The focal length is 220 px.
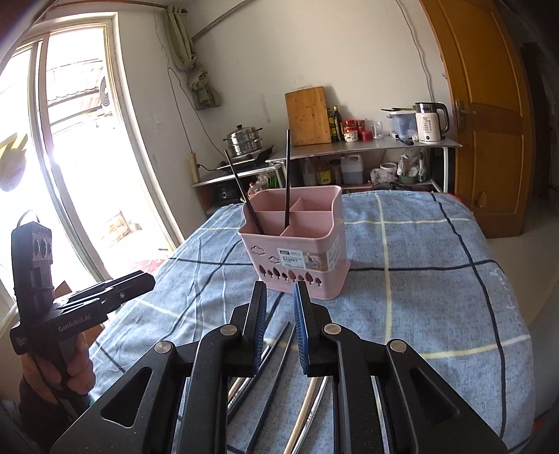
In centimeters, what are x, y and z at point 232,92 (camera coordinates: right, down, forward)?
(-38.8, -119.9, 149.6)

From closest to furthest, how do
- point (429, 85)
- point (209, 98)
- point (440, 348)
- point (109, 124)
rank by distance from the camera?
point (440, 348), point (429, 85), point (209, 98), point (109, 124)

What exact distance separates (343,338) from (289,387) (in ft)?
0.62

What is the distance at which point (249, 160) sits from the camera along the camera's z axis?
131.9cm

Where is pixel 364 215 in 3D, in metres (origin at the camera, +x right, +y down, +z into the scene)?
(0.202, -0.045, 0.477)

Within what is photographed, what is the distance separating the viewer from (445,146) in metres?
0.82

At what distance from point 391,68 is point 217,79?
1410mm

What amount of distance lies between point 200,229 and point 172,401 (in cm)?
65.5

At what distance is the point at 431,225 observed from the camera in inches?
14.50

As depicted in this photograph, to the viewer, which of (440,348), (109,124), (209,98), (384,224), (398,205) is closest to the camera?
(440,348)

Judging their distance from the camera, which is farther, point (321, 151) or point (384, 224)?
point (321, 151)

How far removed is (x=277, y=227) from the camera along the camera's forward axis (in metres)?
0.33

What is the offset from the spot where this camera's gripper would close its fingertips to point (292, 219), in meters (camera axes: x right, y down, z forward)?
(0.020, -0.059, 0.185)

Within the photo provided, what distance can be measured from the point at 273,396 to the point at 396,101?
170.6 cm

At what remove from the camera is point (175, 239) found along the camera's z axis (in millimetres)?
1505

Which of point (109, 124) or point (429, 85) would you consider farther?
point (109, 124)

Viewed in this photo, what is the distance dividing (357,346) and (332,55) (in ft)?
5.69

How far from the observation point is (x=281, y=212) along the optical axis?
0.32 meters

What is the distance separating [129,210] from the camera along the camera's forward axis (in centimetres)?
306.5

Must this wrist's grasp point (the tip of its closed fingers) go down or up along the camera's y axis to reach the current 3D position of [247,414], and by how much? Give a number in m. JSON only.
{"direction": "down", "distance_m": 0.166}

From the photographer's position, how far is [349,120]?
1314mm

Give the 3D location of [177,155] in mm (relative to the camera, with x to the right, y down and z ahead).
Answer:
(-743, -580, 1387)

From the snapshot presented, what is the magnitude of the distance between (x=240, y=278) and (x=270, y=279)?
7.5 centimetres

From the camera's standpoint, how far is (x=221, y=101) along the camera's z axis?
5.125ft

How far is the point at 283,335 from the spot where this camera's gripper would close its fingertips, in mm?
172

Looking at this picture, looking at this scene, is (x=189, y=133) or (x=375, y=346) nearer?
(x=375, y=346)

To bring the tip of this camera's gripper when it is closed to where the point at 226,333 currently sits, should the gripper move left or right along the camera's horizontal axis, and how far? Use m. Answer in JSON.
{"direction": "left", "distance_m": 0.021}
